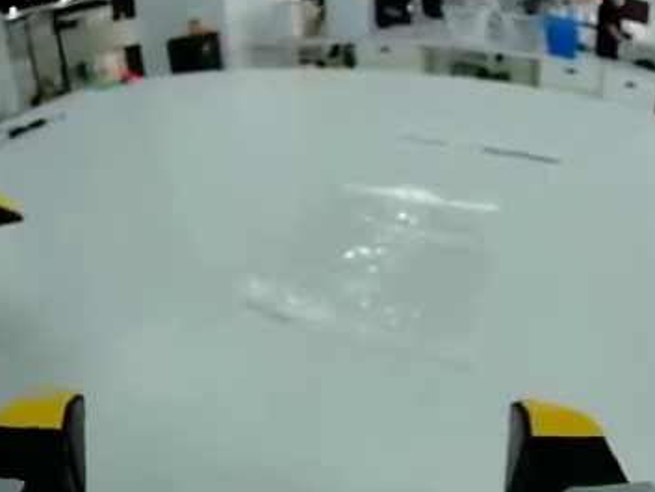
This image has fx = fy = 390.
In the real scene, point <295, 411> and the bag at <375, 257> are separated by 13.9 cm, point to point.
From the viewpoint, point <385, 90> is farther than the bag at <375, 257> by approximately 37.9 cm.
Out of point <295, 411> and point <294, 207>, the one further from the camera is point <294, 207>.
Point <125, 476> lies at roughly 15.8 cm from the camera.
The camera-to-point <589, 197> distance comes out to 35.4 cm.
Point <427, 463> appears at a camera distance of 16.9 cm.
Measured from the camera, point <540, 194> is 36.3 cm away.
